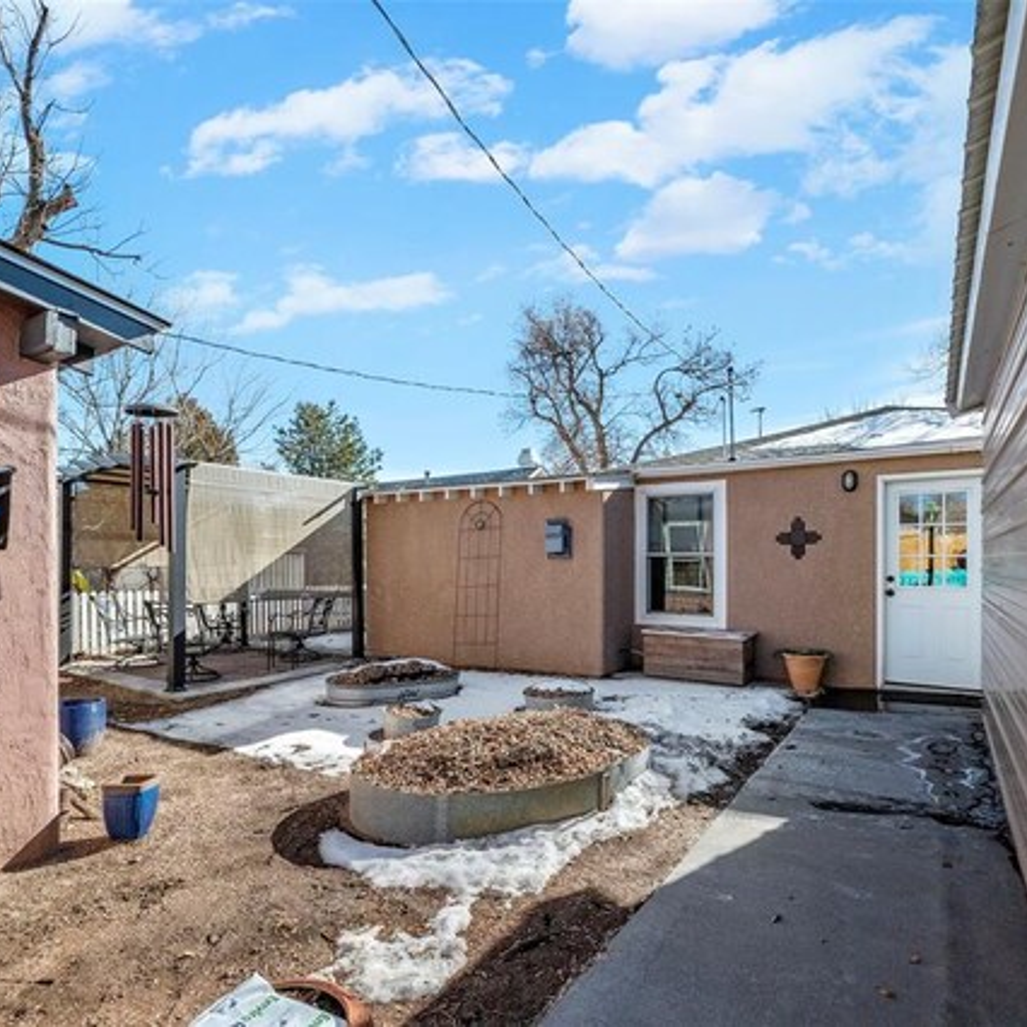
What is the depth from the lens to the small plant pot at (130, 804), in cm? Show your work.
Edge pixels: (130, 774), (130, 841)
True size parallel to the image plane ~ 33.5 cm
Size in pixels = 841 - 774 = 67 px
Focal length ~ 740 px
Depth = focal length * true size / size in pixels = 740 * 33.5 / 67 = 370.0 cm
